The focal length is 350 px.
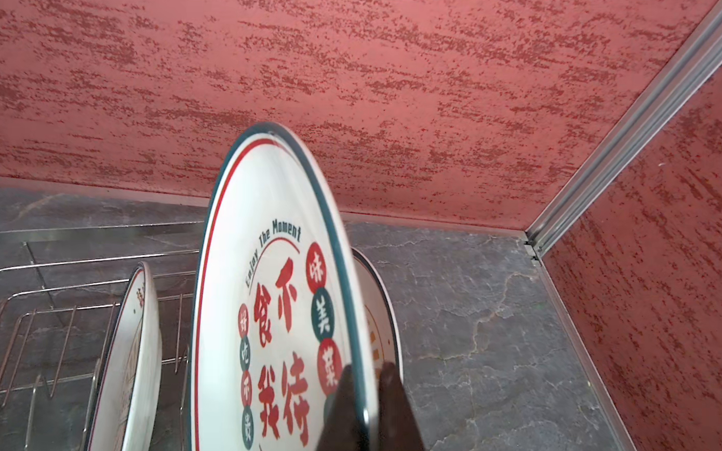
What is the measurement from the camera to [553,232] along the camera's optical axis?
60.6cm

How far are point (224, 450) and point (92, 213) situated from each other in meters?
0.365

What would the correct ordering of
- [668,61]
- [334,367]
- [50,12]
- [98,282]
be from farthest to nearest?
1. [668,61]
2. [98,282]
3. [50,12]
4. [334,367]

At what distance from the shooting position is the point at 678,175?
42.9cm

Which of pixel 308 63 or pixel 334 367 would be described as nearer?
pixel 334 367

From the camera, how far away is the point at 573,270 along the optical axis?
1.904 ft

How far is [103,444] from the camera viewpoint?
273 millimetres

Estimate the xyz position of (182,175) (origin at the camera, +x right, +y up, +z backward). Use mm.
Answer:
(-243, 65, -472)

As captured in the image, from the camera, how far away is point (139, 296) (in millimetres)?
285

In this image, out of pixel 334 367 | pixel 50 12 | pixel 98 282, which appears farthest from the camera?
pixel 98 282

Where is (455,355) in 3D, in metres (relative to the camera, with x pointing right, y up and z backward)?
(0.114, -0.144, -0.439)

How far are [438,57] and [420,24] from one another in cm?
4.3

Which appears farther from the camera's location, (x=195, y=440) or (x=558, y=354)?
(x=558, y=354)

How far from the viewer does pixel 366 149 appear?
462 millimetres

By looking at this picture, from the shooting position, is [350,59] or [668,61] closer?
[350,59]

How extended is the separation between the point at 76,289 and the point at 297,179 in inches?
14.58

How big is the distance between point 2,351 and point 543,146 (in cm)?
64.6

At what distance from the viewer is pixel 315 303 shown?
13.5 cm

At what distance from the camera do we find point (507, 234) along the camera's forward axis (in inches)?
24.24

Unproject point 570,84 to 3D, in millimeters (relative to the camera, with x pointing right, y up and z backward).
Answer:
(261, 166, -420)

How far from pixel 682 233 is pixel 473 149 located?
0.865 feet

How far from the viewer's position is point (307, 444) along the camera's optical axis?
13.5 centimetres

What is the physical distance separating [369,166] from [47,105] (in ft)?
1.243
